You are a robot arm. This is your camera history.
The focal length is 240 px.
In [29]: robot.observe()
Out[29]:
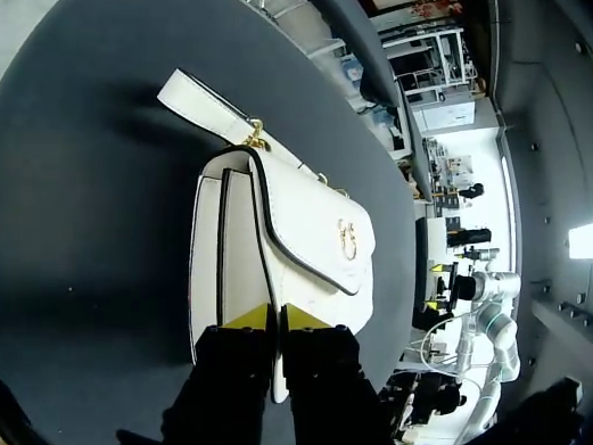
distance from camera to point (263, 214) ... 0.11 m
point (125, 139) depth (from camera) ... 0.11 m
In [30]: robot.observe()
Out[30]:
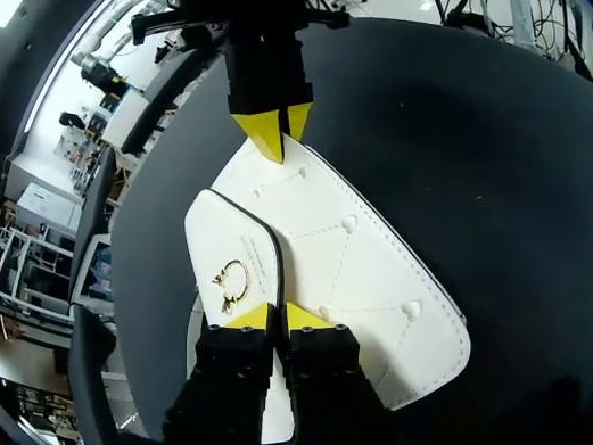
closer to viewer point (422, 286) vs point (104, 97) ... point (422, 286)
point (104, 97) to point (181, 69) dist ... 3.84 m
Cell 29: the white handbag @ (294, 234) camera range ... 0.12 m
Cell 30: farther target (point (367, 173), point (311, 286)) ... point (367, 173)
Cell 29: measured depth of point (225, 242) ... 0.12 m
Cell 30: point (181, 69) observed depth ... 1.02 m
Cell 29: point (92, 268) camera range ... 0.09 m
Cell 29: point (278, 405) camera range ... 0.20 m
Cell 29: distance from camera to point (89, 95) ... 0.09 m
